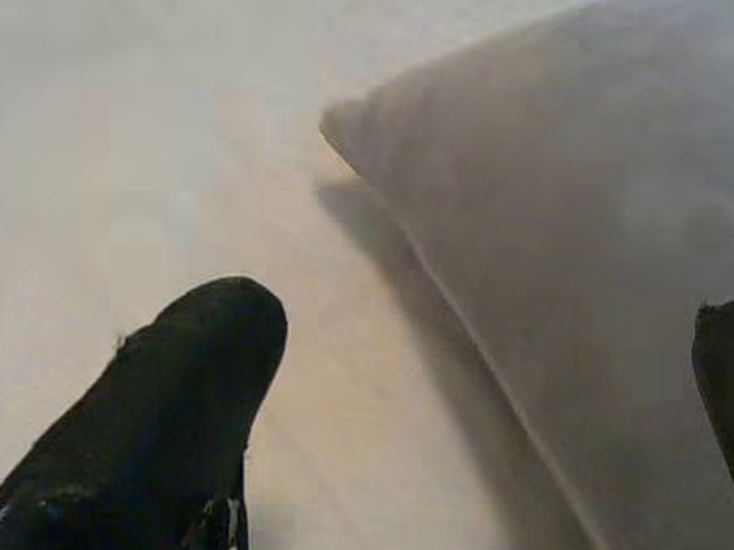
Guess how far the point at (498, 64) is from the lens. Report lengths in mm. Use a full sentence. Along the camera's viewing axis, the point at (498, 64) is 235 millimetres out.
What distance is the point at (252, 306) from the camera at in mm? Use a full sentence. The point at (252, 306) has a depth from the camera of 97 millimetres.
I'd like the distance from the camera to the point at (504, 523). Report lengths in mm. Use a full sentence. Seen from the camera, the point at (504, 523) lies at a depth of 207 millimetres.
Depth order question: does the point at (687, 57) come after the point at (372, 229) going away from the camera? (yes/no) no
How far does the camera sit from the point at (437, 397) in mm? Use a full sentence. The point at (437, 397) is at a depth of 236 millimetres.
